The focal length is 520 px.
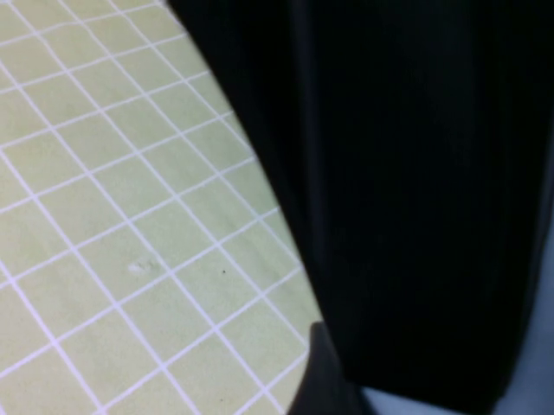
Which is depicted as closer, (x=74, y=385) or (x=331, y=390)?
(x=331, y=390)

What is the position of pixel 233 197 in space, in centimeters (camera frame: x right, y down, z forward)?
(-2.8, -1.3, 39.9)

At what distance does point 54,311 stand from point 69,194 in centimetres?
8.7

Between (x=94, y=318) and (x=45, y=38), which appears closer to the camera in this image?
(x=94, y=318)

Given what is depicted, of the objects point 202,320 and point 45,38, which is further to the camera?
point 45,38

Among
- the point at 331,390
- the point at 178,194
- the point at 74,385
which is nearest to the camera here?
the point at 331,390

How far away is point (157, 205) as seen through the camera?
378 mm

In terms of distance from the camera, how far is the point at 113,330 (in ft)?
1.04

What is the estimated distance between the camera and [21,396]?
0.938 ft

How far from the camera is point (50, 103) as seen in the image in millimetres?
407

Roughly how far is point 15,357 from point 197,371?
4.04 inches

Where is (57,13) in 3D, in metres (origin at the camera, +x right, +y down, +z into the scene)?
(-0.189, -0.179, 0.469)

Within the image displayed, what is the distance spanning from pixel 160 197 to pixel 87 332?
0.11 metres

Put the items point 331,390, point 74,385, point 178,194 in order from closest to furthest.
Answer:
point 331,390 < point 74,385 < point 178,194

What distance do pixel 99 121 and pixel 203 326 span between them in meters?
0.19

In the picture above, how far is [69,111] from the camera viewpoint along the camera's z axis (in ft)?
1.34

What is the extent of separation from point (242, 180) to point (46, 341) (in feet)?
0.60

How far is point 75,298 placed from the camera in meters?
0.32

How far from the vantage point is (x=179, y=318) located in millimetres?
333

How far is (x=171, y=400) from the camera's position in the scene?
30.3 cm

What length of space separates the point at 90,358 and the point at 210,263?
0.10 meters

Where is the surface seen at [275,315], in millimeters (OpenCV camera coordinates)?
(4, 68, 352)

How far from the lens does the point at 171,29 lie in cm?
49.7
